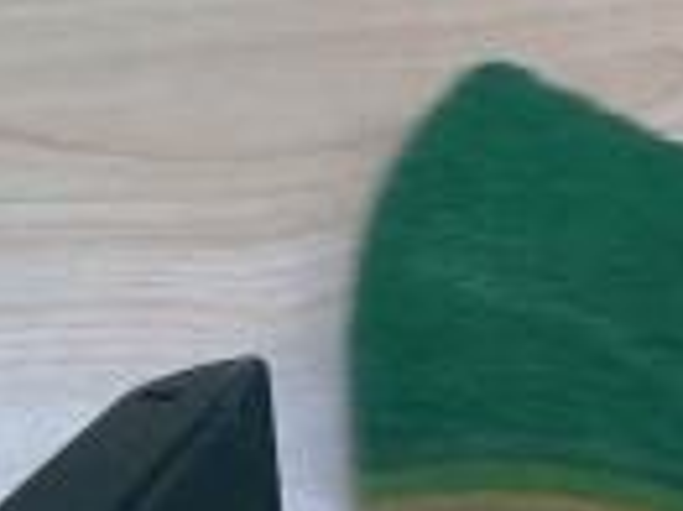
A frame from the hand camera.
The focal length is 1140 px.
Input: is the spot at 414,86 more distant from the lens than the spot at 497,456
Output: Yes
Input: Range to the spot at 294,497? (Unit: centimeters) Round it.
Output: 18 cm
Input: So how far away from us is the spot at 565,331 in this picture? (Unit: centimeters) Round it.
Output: 16 cm
